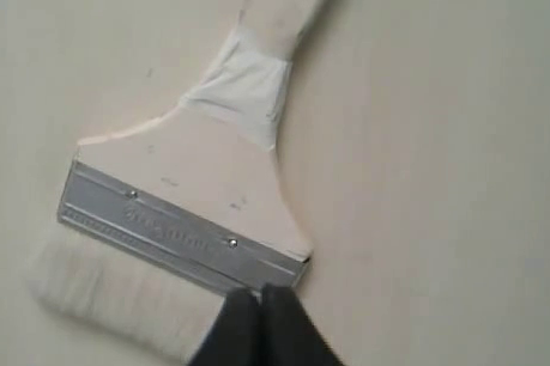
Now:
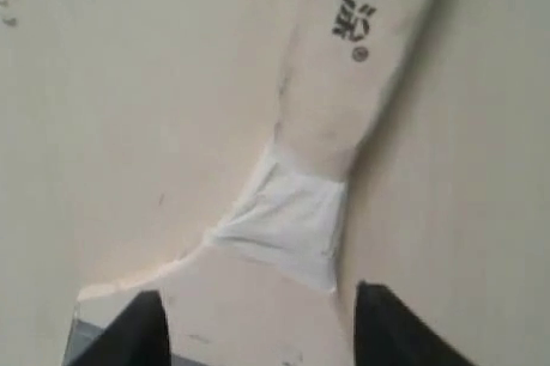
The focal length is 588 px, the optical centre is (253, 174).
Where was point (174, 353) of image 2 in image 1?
[148, 192]
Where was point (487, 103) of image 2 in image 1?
[396, 14]
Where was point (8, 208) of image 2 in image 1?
[29, 71]
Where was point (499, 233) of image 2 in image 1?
[397, 117]
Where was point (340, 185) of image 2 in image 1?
[285, 64]
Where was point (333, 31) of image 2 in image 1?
out of view
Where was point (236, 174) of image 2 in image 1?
[209, 56]
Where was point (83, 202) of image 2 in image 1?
[88, 70]
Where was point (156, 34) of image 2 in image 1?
out of view
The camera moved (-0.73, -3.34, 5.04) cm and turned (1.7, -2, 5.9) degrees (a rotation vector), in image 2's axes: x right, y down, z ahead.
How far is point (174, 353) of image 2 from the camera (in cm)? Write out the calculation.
In image 1: (148, 192)
Lens distortion: small
With the camera's turn undone = (148, 192) rotated by (-1.7, 2, -5.9) degrees = (172, 219)
Shift in y = 219 - 353 = -134 px
Pixels from centre = 219 - 174 = 45 px
Depth = (focal length · move down - pixels from centre · move ahead) / shift = (588 · (-3.34) - 45 · 5.04) / (-134) = (-1963.92 - 226.8) / (-134) = -2190.72 / (-134) = 16.3 cm
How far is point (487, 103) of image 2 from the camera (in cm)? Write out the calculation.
In image 1: (396, 14)
Lens distortion: small
With the camera's turn undone = (396, 14) rotated by (-1.7, 2, -5.9) degrees = (400, 16)
Shift in x = 400 - 487 = -87 px
Pixels from centre = 400 - 253 = 147 px
Depth = (focal length · move right - pixels from centre · move ahead) / shift = (588 · (-0.73) - 147 · 5.04) / (-87) = (-429.24 - 740.88) / (-87) = -1170.12 / (-87) = 13.4 cm
